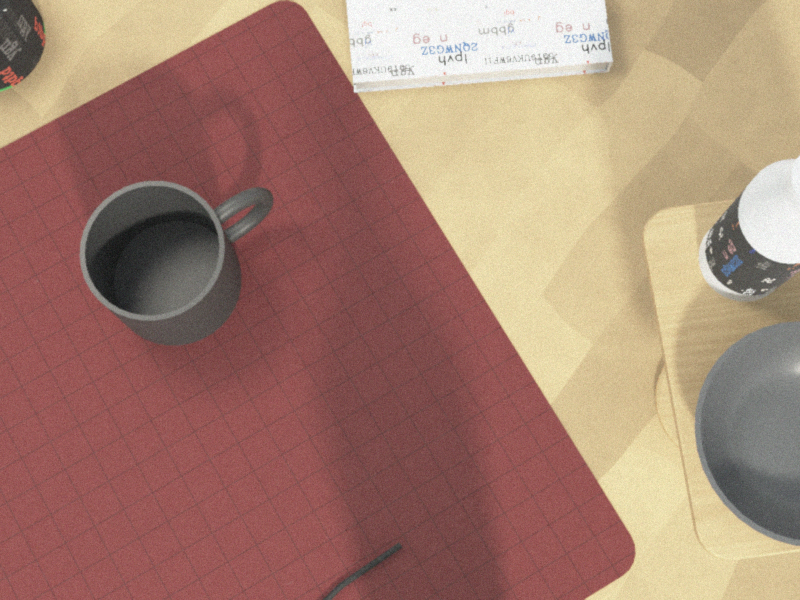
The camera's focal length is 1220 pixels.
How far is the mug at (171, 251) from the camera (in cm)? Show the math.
True size ≈ 10.0 cm
Edge pixels: (88, 220), (241, 277)
Apparent size = √((241 - 88)² + (277 - 220)²) = 163 px
Distance = focal length × true size / apparent size = 1220 × 10.0 / 163 = 74.8 cm
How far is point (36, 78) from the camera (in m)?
0.813
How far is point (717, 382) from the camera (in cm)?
61.9
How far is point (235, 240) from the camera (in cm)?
76.6
